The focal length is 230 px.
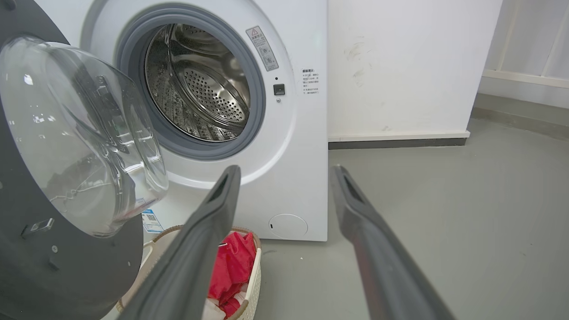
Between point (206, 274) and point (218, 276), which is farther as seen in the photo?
point (218, 276)

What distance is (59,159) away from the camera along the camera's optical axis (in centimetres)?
21.5

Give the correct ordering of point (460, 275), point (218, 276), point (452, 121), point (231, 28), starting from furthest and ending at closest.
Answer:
1. point (452, 121)
2. point (460, 275)
3. point (218, 276)
4. point (231, 28)

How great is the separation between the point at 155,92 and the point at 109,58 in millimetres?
127

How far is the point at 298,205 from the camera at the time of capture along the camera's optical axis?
0.610 meters

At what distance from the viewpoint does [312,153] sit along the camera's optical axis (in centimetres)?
51.6

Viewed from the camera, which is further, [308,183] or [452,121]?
[452,121]

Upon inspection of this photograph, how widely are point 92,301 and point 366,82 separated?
3.472 feet

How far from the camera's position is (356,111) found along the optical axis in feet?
3.461

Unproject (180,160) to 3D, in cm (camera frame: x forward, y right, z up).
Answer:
(59.8, -27.7, -0.2)

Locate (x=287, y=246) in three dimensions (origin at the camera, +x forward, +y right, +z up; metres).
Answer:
(0.712, 0.007, -0.270)

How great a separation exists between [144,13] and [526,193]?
1248mm

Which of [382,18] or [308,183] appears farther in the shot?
[382,18]

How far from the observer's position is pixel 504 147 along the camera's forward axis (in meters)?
1.037

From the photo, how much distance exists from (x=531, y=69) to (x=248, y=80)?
5.471 ft

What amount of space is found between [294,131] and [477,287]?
1.956 feet

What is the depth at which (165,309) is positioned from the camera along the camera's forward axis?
5.5 centimetres

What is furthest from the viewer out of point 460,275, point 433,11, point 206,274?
point 433,11

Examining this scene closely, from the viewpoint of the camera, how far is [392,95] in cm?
100.2

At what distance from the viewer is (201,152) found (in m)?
0.580

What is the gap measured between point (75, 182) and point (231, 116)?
71.7 centimetres

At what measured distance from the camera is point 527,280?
0.547m

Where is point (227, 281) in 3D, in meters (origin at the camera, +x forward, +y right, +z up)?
(0.506, -0.128, -0.272)
